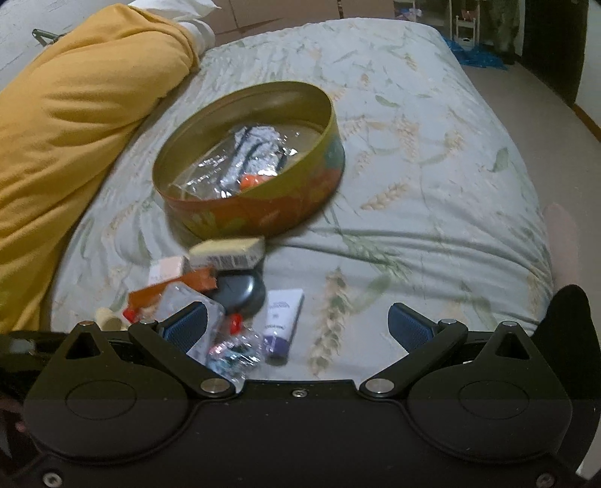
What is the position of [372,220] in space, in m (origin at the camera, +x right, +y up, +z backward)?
(0.082, 0.017, -0.304)

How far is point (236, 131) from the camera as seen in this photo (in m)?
0.461

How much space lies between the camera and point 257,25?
172.1cm

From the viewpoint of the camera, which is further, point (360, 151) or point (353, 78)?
point (353, 78)

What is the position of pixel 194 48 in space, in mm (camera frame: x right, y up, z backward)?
(-333, 597, -700)

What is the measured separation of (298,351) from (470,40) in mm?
2792

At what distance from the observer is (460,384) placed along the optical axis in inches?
1.96

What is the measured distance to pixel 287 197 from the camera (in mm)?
295

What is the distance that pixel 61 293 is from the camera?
34.2cm

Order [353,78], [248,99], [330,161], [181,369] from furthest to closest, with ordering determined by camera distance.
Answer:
[353,78] → [248,99] → [330,161] → [181,369]

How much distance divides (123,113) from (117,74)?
10.1 centimetres

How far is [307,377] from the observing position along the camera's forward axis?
0.225 m

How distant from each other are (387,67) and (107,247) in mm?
641

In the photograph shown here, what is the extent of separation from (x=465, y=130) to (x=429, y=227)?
20.0cm

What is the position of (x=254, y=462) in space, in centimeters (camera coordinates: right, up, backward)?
(-0.7, -3.8, -3.5)

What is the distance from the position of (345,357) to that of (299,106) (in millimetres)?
373

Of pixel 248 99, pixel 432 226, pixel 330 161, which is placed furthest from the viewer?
pixel 248 99

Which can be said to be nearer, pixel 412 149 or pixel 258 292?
pixel 258 292

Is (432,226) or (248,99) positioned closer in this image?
(432,226)

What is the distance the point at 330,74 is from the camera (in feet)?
1.722

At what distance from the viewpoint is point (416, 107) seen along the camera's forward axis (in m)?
0.393

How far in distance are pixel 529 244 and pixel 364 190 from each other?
22.1cm

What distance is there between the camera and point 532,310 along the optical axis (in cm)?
22.2
